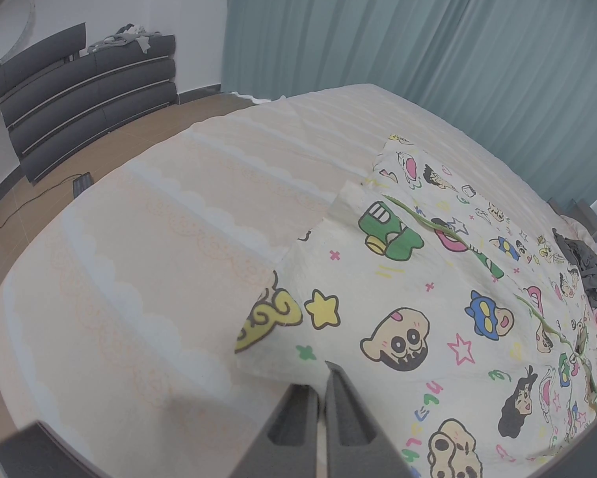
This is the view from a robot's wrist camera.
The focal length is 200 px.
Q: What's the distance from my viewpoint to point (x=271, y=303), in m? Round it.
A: 0.10
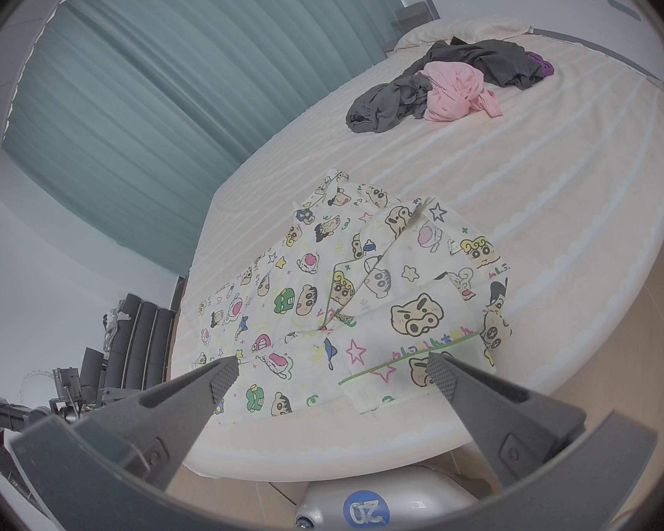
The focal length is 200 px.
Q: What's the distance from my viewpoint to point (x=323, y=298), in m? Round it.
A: 0.30
